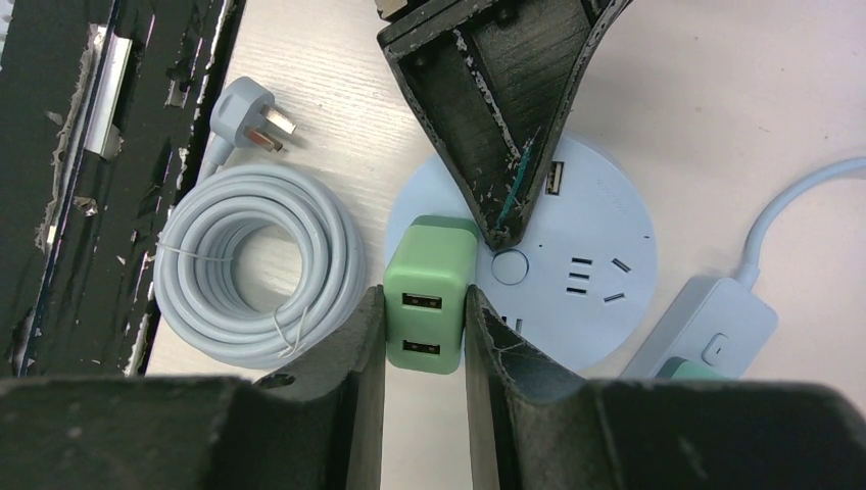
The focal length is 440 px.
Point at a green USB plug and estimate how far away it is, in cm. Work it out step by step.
Pixel: (431, 267)
Opposite edges: (384, 285), (463, 298)
Span in the image = sqrt((463 - 384)^2 + (298 - 285)^2) = 80 px
Real span: about 2.4 cm
Depth = focal length * real span / span in the image = 440 * 2.4 / 80 = 13.2 cm
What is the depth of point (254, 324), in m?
0.217
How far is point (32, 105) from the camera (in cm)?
25.2
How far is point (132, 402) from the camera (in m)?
0.033
